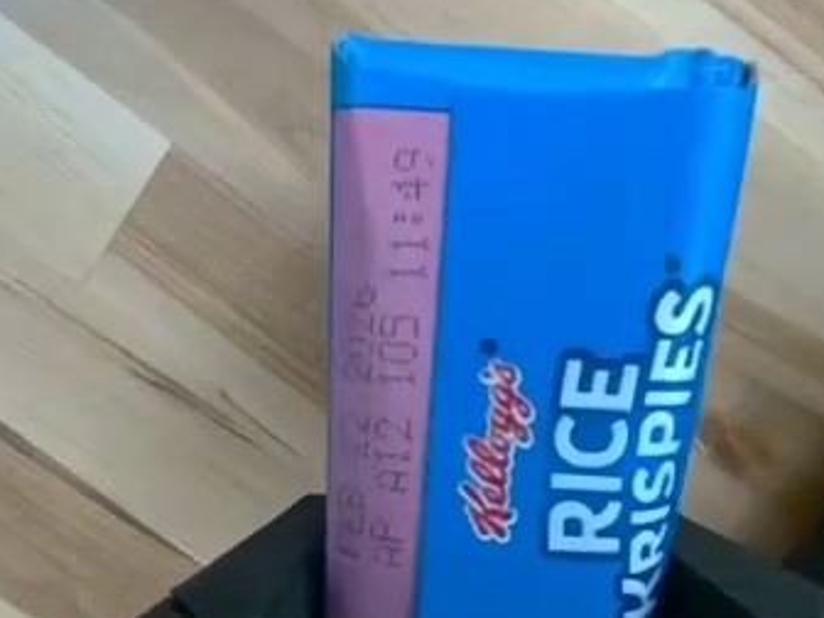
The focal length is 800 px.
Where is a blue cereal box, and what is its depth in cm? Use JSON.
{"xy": [540, 167], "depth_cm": 7.2}
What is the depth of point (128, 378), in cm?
21.1
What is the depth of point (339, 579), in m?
0.085
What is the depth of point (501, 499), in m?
0.078
